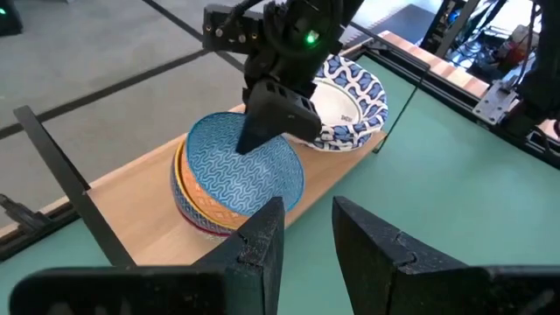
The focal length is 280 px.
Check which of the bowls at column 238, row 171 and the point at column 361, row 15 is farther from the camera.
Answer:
the point at column 361, row 15
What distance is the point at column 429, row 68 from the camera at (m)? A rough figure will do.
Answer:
0.70 m
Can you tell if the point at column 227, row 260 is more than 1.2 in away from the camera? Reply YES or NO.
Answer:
YES
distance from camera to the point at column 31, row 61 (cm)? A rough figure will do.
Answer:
183 cm
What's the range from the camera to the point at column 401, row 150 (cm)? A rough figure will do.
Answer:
54 cm
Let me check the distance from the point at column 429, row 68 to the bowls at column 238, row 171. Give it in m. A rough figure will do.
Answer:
0.63 m
